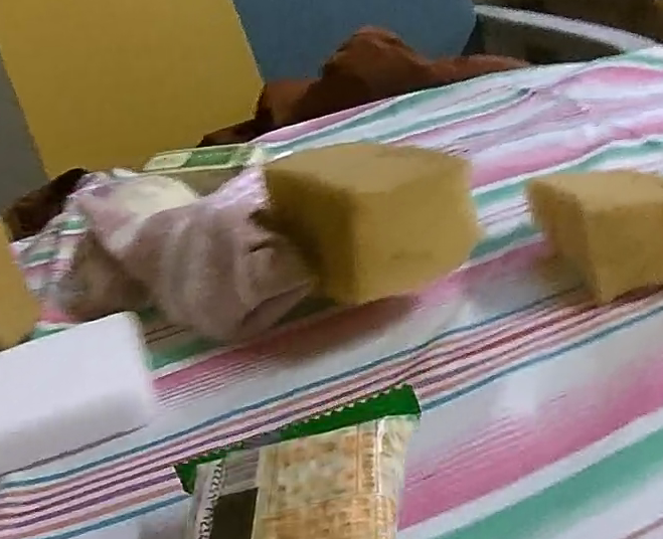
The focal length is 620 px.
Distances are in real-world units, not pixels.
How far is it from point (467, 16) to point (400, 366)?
36.57 inches

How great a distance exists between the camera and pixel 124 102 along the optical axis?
937 millimetres

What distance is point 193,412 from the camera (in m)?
0.205

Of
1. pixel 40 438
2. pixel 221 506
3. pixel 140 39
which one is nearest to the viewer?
pixel 221 506

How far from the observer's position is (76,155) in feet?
3.111

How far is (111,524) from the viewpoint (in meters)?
0.164

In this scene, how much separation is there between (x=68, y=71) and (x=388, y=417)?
3.175 ft

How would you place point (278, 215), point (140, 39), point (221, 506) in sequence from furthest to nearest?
point (140, 39) > point (278, 215) > point (221, 506)

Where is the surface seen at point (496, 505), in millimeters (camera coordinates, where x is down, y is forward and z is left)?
(57, 143, -42)

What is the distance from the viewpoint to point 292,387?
0.677ft

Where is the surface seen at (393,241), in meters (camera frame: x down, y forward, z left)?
(-0.009, 0.200, -0.020)

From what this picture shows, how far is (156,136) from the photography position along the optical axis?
3.144ft

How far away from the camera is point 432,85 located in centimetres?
50.7

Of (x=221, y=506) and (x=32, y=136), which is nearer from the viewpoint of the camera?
(x=221, y=506)

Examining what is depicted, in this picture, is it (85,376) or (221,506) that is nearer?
(221,506)

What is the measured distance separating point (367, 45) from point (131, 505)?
18.17 inches

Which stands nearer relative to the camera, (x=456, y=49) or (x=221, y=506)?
(x=221, y=506)

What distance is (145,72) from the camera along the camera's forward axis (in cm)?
93.1

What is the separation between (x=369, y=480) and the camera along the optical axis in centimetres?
11.4

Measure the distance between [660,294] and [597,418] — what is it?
0.243 feet

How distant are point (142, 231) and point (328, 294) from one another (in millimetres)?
92

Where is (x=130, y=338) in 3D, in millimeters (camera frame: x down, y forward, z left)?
(24, 223, 75)

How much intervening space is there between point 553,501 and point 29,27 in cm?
105.2
